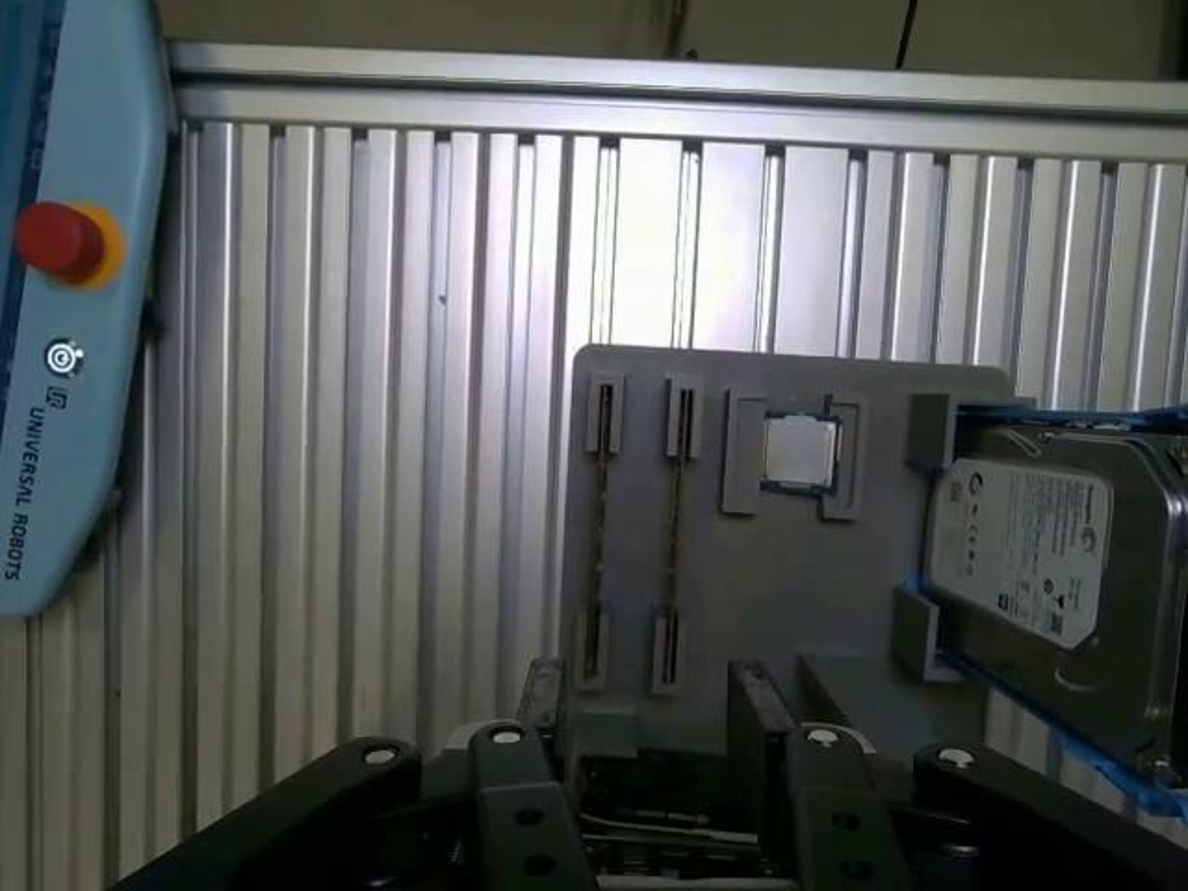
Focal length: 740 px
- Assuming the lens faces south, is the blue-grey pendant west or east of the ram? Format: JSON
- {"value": "east"}
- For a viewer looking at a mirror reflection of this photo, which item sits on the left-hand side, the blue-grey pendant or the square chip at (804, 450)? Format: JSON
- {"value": "the square chip"}
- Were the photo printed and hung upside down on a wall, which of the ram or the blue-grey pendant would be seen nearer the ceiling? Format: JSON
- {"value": "the ram"}
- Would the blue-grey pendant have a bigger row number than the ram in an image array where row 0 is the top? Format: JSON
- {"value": "no"}
